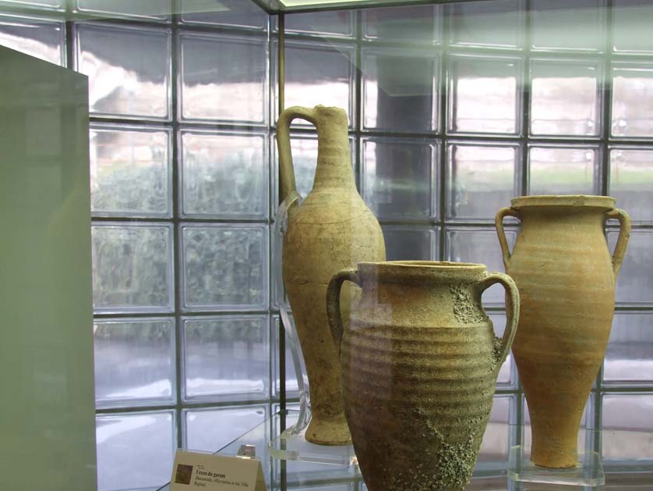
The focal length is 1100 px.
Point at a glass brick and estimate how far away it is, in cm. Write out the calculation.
Location: (125, 69)
Opposite edges: (79, 23), (169, 115)
Apparent size = √((169 - 79)² + (115 - 23)²) = 129 px
Real size ≈ 26.0 cm
Depth = focal length × real size / apparent size = 1100 × 26.0 / 129 = 221.7 cm
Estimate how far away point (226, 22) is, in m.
2.421
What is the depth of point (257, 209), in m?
2.538
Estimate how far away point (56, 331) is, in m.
2.018
